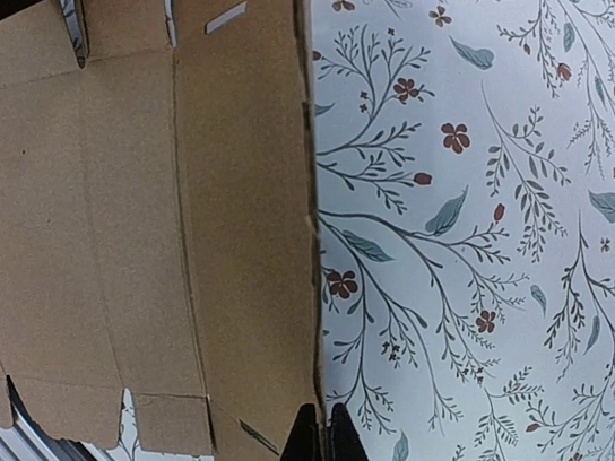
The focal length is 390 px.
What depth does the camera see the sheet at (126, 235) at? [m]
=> Approx. 0.169 m
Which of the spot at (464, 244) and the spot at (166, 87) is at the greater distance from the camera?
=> The spot at (464, 244)
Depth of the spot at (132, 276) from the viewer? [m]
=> Approx. 0.173 m
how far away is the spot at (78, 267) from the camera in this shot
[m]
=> Approx. 0.169 m
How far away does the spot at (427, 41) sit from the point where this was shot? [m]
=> Approx. 0.180 m
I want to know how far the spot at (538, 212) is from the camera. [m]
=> Approx. 0.195 m
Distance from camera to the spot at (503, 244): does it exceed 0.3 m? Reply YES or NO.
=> NO
